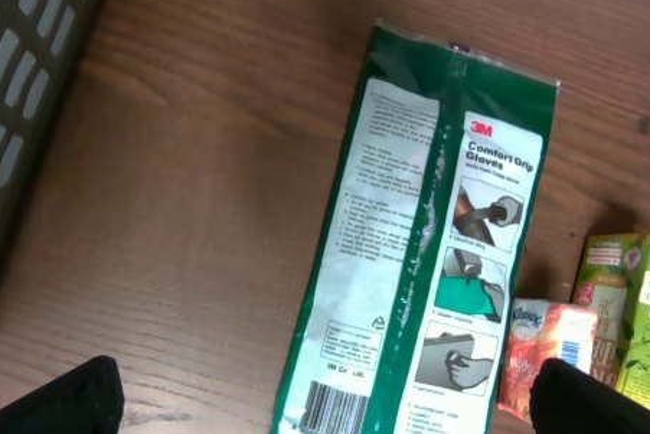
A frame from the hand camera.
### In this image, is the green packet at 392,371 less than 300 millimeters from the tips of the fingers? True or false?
true

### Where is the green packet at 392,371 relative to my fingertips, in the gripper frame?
right by 4.3 centimeters; down by 13.7 centimeters; forward by 14.4 centimeters

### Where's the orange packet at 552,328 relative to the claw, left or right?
right

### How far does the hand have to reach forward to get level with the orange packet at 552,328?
14.6 centimeters

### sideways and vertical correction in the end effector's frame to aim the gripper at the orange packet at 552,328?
right by 13.4 centimeters; down by 10.5 centimeters

